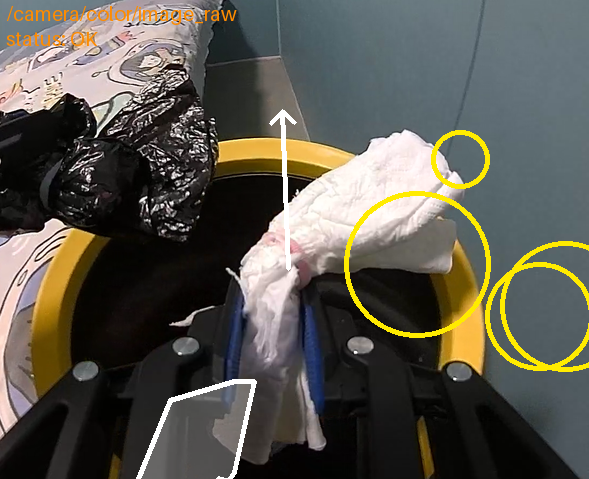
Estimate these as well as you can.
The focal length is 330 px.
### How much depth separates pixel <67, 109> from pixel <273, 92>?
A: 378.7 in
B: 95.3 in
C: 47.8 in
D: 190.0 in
C

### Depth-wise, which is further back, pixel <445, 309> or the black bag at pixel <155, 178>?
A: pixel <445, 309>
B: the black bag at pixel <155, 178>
A

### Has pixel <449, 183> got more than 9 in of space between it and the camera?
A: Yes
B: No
B

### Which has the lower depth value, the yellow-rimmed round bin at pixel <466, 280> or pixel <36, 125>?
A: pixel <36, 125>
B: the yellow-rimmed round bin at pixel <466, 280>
A

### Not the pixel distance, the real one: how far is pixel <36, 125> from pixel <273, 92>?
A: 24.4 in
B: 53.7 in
B

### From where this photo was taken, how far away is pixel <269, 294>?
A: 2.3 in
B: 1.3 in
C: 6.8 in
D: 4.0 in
D

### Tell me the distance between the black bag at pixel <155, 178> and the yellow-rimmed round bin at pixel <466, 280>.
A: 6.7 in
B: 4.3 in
A

